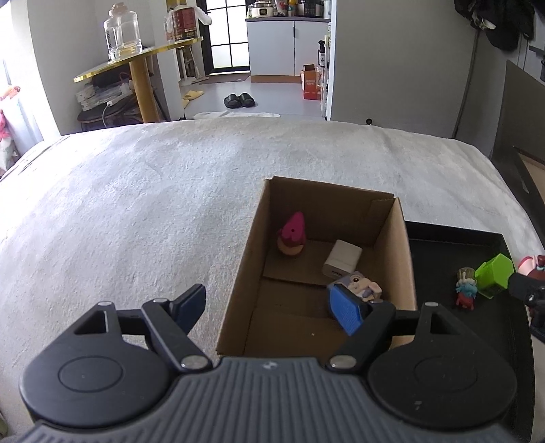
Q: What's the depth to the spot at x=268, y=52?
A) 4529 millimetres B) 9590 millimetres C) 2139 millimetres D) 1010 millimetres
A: C
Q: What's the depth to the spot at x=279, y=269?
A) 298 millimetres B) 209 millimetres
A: A
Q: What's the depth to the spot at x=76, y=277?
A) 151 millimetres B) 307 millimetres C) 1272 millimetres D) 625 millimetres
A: B
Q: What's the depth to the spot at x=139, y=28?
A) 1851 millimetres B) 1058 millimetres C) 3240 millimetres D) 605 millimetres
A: B
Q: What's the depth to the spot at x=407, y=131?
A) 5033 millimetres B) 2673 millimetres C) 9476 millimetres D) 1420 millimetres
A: D
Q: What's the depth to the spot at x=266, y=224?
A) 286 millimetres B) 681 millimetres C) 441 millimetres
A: A
